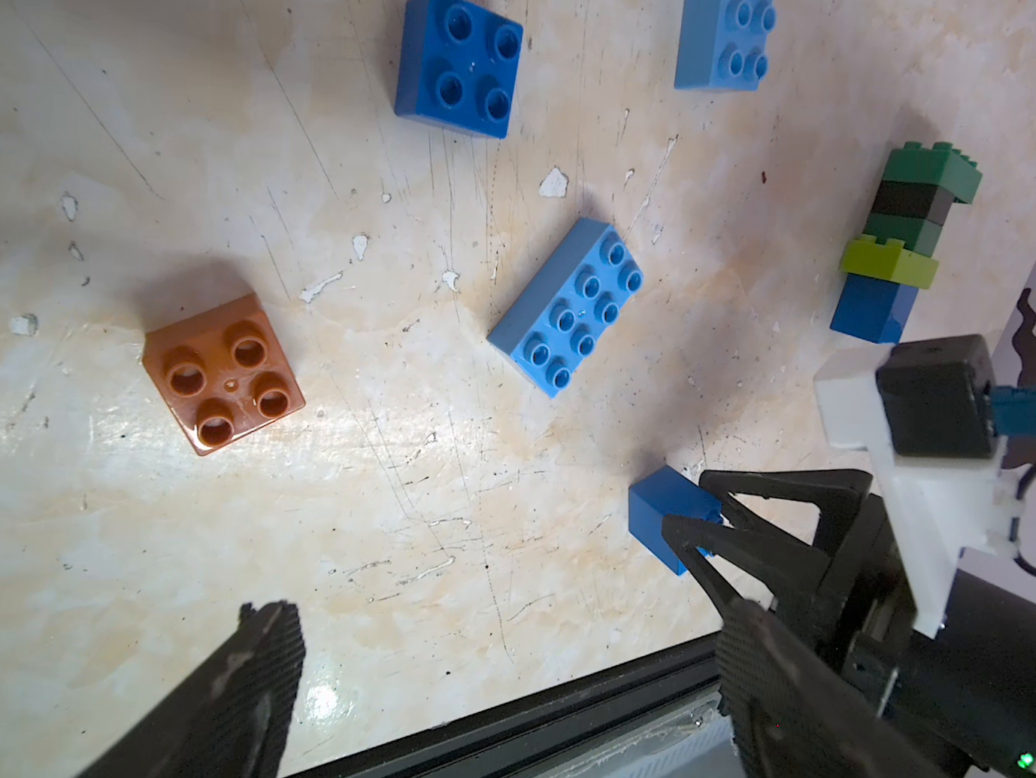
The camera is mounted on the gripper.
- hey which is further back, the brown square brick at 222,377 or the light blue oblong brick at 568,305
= light blue oblong brick
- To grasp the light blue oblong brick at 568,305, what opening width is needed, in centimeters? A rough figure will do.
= 4
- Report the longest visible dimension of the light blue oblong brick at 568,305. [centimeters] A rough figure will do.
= 6
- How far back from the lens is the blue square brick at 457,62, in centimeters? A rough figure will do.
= 15
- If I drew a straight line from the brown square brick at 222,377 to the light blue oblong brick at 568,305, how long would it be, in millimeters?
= 121
